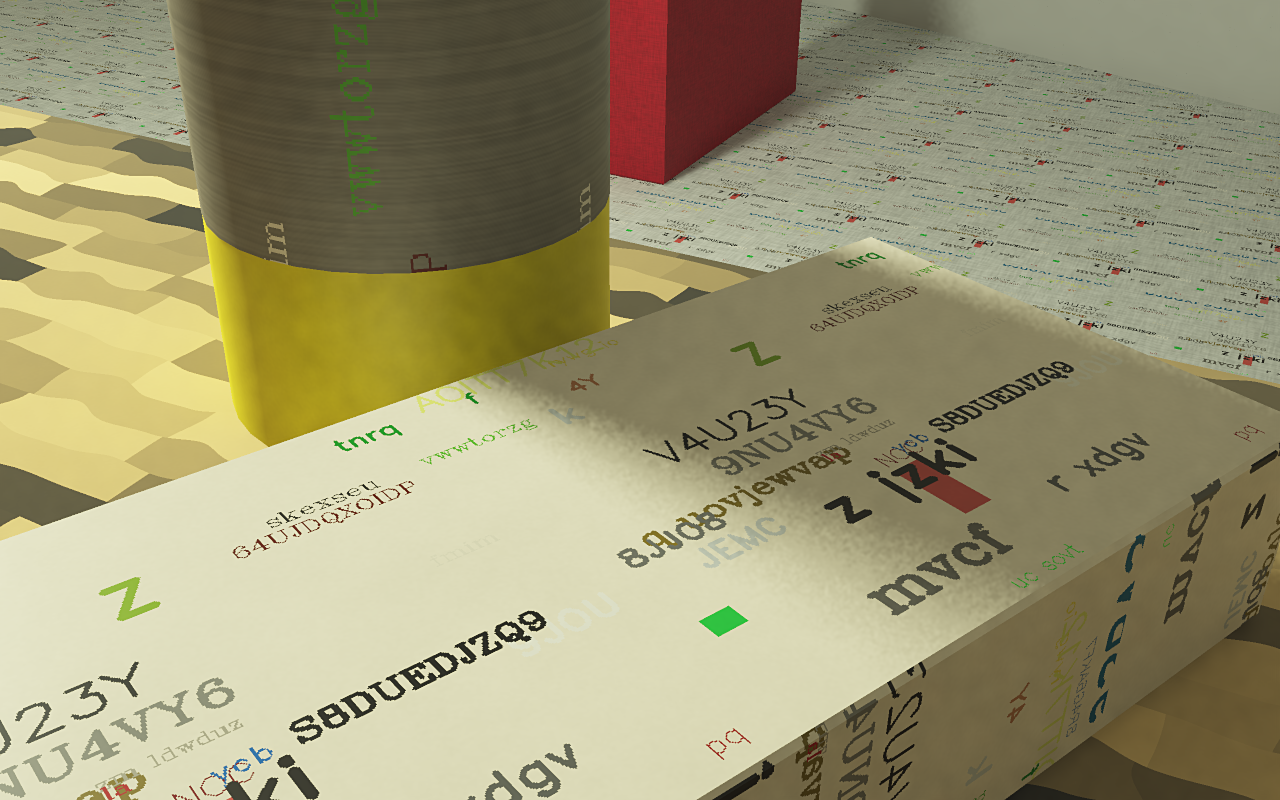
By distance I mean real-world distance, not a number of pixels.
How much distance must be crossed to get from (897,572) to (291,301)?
0.12 m

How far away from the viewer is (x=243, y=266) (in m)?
0.23

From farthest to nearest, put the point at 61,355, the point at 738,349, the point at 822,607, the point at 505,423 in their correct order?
the point at 61,355 > the point at 738,349 > the point at 505,423 > the point at 822,607

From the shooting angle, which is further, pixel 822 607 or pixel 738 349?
pixel 738 349

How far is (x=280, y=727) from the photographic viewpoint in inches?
5.46

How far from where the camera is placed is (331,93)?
208 millimetres

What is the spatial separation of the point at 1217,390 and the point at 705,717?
0.348 ft

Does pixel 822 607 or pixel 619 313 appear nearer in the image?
pixel 822 607

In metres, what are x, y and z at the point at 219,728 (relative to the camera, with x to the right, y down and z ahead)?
(-0.043, 0.034, 0.139)

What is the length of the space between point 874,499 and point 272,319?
114mm

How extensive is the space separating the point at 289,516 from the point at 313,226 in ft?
0.22

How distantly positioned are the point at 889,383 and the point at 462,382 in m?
0.06

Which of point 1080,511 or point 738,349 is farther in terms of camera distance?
point 738,349

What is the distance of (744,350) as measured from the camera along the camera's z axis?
21.1cm

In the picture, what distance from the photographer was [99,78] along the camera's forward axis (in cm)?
264.5

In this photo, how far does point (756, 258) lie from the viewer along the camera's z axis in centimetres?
193.1

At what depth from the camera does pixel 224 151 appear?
222 millimetres

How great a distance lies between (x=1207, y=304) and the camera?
1.81 m

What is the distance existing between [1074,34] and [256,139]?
281.3cm

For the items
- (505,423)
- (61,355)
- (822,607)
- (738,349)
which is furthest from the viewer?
(61,355)

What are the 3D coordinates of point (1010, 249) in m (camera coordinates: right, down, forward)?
(0.540, -0.219, 1.967)

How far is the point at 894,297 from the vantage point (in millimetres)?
228

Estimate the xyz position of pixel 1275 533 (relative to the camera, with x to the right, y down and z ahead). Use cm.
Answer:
(9.5, 2.0, 20.1)
